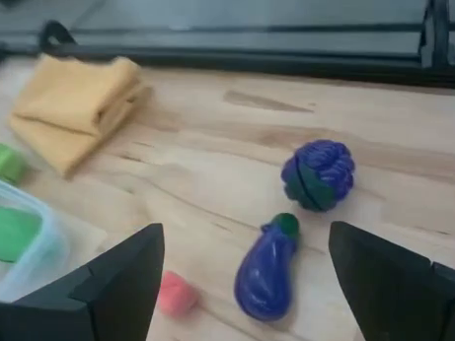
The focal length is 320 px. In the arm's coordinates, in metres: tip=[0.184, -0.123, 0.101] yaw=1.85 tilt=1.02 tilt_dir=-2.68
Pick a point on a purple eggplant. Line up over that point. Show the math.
Purple eggplant: at (265, 272)
Going straight down, the gripper lands at: (285, 311)
Gap right in the picture ≈ -0.008 m
Gap up in the picture ≈ 0.021 m
Picture right, in the arm's axes = (cos(yaw), sin(yaw)) = (cos(1.85), sin(1.85)) = (-0.276, 0.961)
Picture up, in the arm's axes = (-sin(yaw), cos(yaw)) = (-0.961, -0.276)
Move = gap right × picture right + gap up × picture up = -0.008 × (-0.276, 0.961) + 0.021 × (-0.961, -0.276) = (-0.018, -0.013) m
New position = tip + move = (0.184, -0.123) + (-0.018, -0.013) = (0.166, -0.136) m
Distance to move = √((-0.018)² + (-0.013)²) = 0.022 m
Already lined up (within 0.02 m)? 0.022 ≥ 0.02, so no
